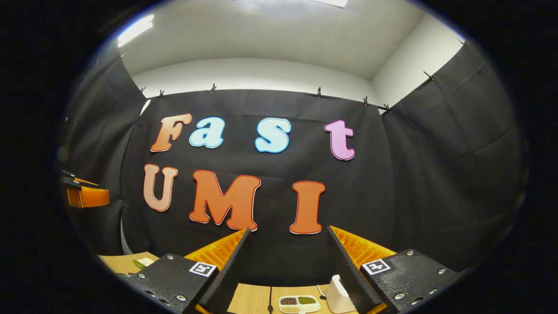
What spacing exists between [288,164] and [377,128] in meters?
0.80

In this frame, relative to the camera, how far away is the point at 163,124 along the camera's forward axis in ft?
2.72

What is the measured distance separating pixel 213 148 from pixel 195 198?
0.32 meters

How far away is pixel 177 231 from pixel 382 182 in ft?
4.05

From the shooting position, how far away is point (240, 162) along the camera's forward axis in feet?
2.55

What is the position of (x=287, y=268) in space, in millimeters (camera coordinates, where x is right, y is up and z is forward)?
(33, -618, 575)

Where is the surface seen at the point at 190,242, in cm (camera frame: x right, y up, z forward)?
(-45.7, -48.1, 57.9)

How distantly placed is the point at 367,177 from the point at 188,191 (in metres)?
1.01

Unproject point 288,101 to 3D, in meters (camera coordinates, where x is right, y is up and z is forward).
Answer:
(0.062, 0.446, 1.044)

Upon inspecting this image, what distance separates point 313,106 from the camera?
1.05 m

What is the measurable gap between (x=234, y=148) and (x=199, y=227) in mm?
504

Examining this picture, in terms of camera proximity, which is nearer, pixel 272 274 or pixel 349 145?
pixel 272 274

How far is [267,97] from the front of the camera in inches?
41.10

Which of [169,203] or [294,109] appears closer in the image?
[169,203]

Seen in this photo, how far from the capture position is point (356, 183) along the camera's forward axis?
2.614 ft

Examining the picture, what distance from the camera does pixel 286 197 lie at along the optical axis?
0.73 metres

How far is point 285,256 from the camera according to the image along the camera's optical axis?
23.75 inches

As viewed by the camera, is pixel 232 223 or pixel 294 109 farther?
pixel 294 109

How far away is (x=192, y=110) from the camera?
3.026 feet

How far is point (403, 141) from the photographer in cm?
85.4

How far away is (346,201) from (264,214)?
1.426 feet
